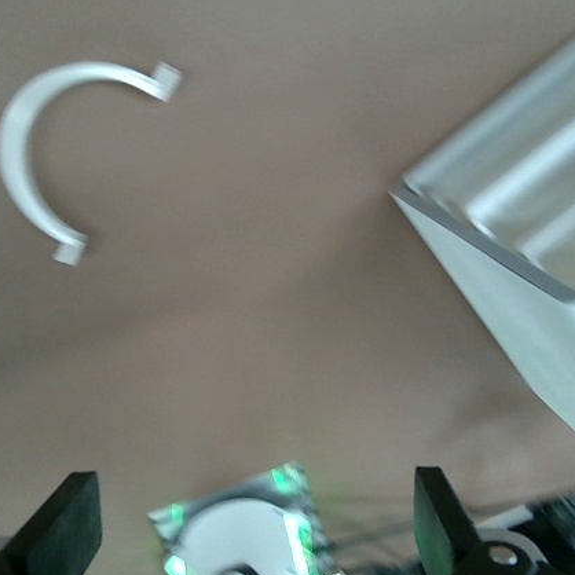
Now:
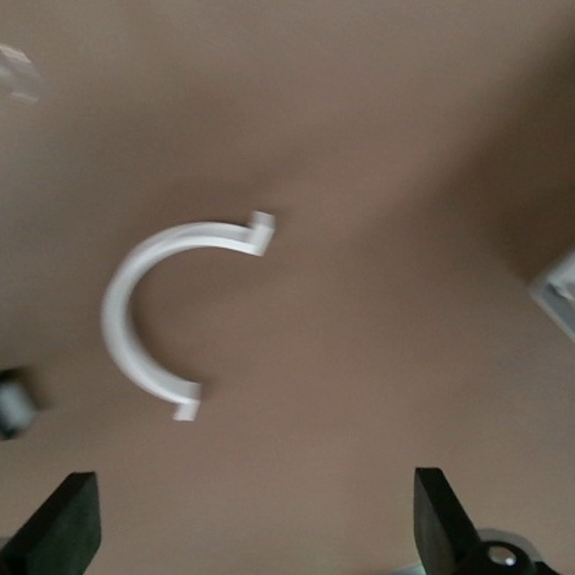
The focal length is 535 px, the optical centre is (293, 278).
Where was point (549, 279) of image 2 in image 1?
[406, 178]
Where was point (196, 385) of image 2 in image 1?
[82, 236]
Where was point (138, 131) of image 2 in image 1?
out of view
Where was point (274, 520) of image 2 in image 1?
[139, 403]
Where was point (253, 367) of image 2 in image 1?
[140, 224]
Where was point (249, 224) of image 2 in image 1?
[154, 74]
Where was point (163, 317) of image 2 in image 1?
[60, 153]
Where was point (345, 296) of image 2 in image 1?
[233, 164]
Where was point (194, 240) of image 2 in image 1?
[103, 71]
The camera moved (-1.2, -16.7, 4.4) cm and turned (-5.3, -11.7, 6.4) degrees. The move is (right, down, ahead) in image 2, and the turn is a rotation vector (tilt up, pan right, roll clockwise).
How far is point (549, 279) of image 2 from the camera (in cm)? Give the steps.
Same point in image 1: (406, 178)
Lens distortion: small
With the camera's turn undone = (406, 178) rotated by (5.3, 11.7, -6.4) degrees = (515, 97)
Parallax in y = 97 − 279 = -182 px
Pixels from centre = 97 − 278 = -181 px
Depth = (focal length × move down − pixels from centre × move ahead) / parallax = (535 × (-16.7) − (-181) × 4.4) / (-182) = (-8934.5 − (-796.4)) / (-182) = -8138.1 / (-182) = 44.7 cm
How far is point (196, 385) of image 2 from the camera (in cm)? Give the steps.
Same point in image 1: (82, 236)
Lens distortion: small
With the camera's turn undone = (82, 236) rotated by (5.3, 11.7, -6.4) degrees = (193, 206)
Parallax in y = 206 − 385 = -179 px
Pixels from centre = 206 − 278 = -72 px
Depth = (focal length × move down − pixels from centre × move ahead) / parallax = (535 × (-16.7) − (-72) × 4.4) / (-179) = (-8934.5 − (-316.8)) / (-179) = -8617.7 / (-179) = 48.1 cm
